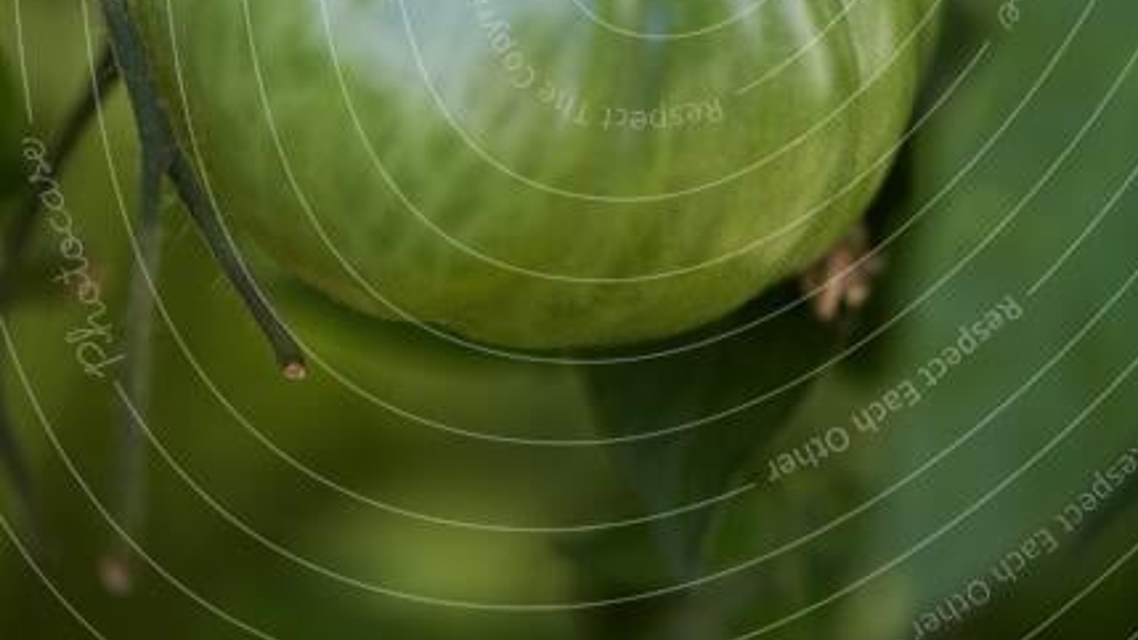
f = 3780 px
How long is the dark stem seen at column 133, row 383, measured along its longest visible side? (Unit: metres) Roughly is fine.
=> Approximately 0.05 m.
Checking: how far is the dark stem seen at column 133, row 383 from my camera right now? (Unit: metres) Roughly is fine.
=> It's about 0.44 m away.
